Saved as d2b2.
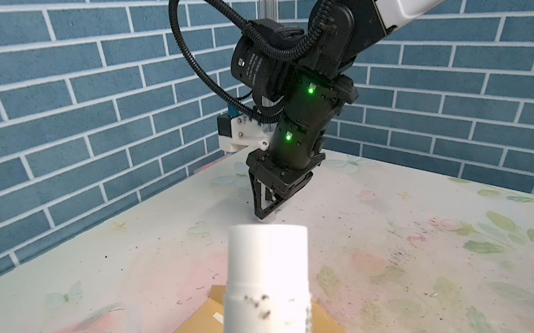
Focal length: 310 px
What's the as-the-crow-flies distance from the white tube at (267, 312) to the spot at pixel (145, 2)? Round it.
about 60 cm
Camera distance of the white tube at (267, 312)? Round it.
about 7 cm
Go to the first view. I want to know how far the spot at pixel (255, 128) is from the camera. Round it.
about 45 cm
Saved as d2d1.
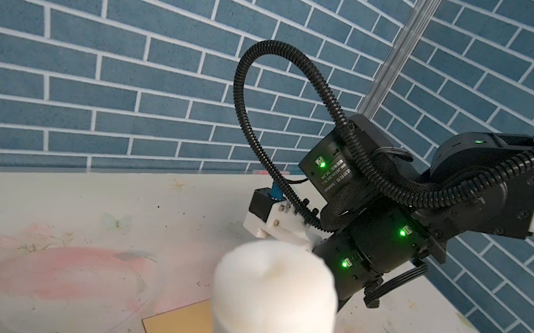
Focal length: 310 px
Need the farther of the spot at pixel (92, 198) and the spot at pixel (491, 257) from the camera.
the spot at pixel (491, 257)
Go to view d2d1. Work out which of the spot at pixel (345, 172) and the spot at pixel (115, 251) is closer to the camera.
the spot at pixel (345, 172)
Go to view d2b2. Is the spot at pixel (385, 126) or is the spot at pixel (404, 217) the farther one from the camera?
the spot at pixel (385, 126)
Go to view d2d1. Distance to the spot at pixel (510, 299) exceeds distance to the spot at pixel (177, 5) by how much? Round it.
about 12 cm
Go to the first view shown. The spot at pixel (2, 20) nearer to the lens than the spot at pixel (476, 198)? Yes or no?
yes
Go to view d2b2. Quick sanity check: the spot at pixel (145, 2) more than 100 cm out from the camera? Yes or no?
no
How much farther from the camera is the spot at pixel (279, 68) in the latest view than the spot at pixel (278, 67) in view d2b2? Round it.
29 cm
